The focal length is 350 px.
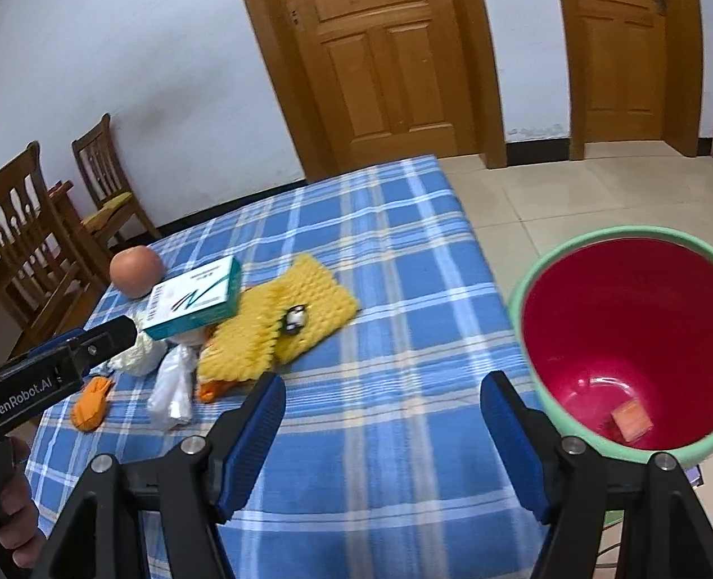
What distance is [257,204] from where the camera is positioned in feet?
1.589

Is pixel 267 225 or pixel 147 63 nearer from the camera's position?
pixel 267 225

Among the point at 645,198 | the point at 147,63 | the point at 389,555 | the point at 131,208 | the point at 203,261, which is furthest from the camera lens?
the point at 131,208

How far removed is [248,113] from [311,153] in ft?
1.217

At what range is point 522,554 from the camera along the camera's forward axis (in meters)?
0.115

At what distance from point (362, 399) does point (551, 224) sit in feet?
3.935

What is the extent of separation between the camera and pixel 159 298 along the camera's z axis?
10.12 inches

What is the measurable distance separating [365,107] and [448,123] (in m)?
0.435

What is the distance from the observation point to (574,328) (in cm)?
35.5

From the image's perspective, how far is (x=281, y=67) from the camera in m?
1.258

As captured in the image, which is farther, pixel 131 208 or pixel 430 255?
pixel 131 208

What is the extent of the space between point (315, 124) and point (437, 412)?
5.484 feet

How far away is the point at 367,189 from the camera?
0.414m

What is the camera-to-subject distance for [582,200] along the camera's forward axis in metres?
1.165

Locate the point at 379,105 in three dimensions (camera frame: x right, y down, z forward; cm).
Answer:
(10.5, -92.5, 156.4)

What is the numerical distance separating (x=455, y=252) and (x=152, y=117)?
1.797 m

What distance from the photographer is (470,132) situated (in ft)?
5.232

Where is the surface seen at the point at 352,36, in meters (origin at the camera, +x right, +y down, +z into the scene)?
(-0.041, -1.201, 1.324)

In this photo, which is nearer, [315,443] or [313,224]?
[315,443]

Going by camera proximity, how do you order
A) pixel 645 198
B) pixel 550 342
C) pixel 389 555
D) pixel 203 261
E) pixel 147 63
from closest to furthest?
pixel 389 555 < pixel 550 342 < pixel 203 261 < pixel 645 198 < pixel 147 63

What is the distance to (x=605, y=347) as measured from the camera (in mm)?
369

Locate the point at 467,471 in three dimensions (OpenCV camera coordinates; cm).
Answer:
(5.7, 9.7, 15.8)

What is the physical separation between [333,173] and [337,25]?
2.616ft
